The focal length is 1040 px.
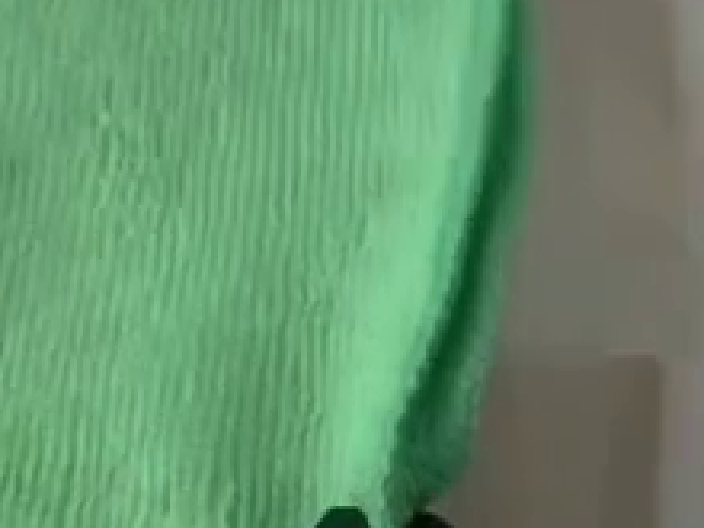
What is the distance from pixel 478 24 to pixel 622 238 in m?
0.04

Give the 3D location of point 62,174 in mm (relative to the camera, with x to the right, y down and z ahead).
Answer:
(-39, -12, 139)

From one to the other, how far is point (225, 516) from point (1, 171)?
56mm

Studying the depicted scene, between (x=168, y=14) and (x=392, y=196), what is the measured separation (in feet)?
0.14

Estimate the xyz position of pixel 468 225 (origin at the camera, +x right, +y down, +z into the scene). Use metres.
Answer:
(0.015, -0.005, 0.136)

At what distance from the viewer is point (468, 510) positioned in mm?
136

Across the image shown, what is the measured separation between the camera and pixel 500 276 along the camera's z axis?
0.14 metres

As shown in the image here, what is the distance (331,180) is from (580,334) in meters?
0.04

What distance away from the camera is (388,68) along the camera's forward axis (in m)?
0.14

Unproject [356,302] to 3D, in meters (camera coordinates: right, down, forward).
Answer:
(0.000, 0.005, 0.131)

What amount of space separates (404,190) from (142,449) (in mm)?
47

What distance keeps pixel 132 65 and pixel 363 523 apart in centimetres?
7.5

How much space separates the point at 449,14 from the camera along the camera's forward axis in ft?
0.48

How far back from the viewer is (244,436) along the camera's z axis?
0.410 feet

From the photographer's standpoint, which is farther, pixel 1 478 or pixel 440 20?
pixel 440 20

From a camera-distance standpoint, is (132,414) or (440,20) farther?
(440,20)

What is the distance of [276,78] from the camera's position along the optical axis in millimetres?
144

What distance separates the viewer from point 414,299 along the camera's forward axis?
0.430 feet

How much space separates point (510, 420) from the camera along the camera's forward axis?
141 millimetres

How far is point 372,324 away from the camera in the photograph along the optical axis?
130 mm
